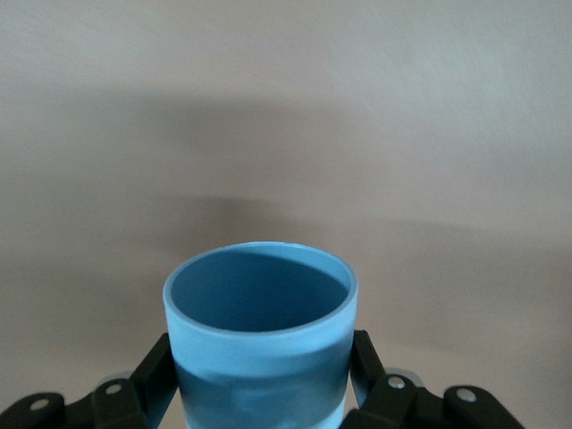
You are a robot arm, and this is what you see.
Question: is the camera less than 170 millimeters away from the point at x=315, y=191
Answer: no

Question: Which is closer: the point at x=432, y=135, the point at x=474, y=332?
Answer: the point at x=432, y=135

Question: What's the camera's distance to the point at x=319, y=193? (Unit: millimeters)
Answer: 263 millimeters

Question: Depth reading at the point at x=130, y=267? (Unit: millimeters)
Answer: 299 millimeters

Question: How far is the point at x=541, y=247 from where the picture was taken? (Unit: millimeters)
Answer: 261 millimeters

